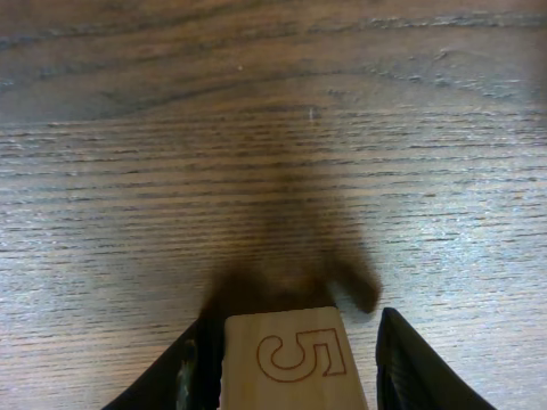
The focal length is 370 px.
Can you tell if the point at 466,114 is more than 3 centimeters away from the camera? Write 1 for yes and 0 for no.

1

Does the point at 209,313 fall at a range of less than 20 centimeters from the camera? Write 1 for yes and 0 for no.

1

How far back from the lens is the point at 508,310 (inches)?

It's about 4.1 inches away.

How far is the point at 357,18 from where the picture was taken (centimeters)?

It's about 6.0 centimeters away.

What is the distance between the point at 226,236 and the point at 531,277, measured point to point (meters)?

It comes to 0.082 meters.

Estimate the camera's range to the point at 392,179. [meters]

The camera is 0.077 meters from the point at 392,179.

